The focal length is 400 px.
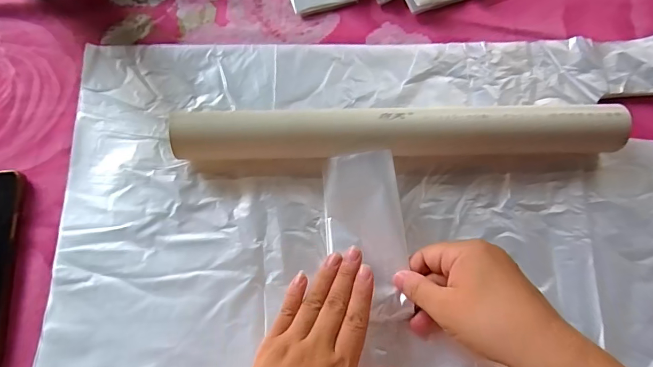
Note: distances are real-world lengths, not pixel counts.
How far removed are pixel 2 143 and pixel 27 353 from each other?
18.9 centimetres

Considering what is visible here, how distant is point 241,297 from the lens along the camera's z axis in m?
0.316

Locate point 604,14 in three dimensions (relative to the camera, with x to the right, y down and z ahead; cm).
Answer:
(26.9, -16.4, 40.3)

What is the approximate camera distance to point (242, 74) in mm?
370

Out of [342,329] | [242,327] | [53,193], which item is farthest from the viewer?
[53,193]

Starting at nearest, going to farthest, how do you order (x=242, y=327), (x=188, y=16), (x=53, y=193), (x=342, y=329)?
(x=342, y=329) → (x=242, y=327) → (x=53, y=193) → (x=188, y=16)

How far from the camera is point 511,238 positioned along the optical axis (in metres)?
0.330

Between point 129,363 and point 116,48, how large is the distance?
0.907ft

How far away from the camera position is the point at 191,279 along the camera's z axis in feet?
1.043

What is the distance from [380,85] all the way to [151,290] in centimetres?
26.2

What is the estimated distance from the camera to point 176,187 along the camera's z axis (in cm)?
33.9

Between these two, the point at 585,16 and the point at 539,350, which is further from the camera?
the point at 585,16

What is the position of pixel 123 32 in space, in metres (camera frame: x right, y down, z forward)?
(-0.198, -0.148, 0.391)

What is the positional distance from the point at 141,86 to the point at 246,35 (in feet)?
0.358

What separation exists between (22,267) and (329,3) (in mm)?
361

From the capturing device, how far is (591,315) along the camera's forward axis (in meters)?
0.307

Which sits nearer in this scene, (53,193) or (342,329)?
(342,329)

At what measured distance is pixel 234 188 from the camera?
0.339 meters

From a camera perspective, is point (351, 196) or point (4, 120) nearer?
point (351, 196)

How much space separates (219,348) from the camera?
30.4 centimetres

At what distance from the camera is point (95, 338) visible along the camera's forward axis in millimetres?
302

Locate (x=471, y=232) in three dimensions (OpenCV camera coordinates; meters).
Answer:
(0.117, 0.040, 0.330)

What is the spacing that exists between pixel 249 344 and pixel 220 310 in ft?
0.114
